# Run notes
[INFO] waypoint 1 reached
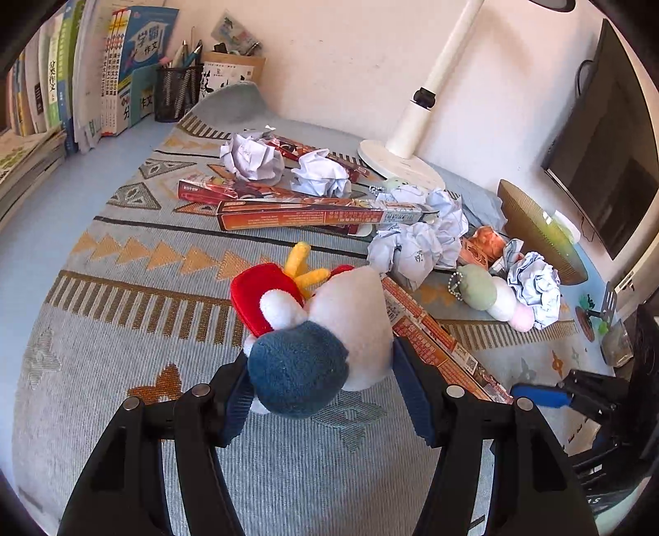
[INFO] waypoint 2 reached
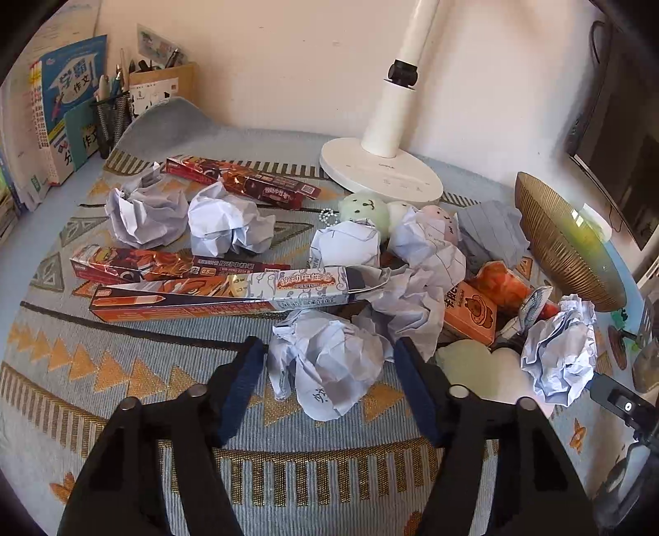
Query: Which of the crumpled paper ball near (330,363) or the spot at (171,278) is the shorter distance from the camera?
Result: crumpled paper ball near (330,363)
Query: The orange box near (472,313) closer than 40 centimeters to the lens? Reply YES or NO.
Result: YES
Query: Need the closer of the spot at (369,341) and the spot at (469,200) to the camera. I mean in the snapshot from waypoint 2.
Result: spot at (369,341)
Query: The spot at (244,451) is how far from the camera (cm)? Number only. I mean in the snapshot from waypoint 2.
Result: 9.7
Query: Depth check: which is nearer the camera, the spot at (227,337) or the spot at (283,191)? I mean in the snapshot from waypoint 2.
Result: spot at (227,337)
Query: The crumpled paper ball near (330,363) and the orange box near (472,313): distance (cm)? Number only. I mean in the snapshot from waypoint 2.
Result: 12.0
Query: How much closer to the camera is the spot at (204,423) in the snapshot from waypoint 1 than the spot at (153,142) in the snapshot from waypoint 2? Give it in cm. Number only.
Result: 16.9
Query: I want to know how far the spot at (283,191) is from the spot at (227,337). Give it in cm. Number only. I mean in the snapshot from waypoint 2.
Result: 13.3
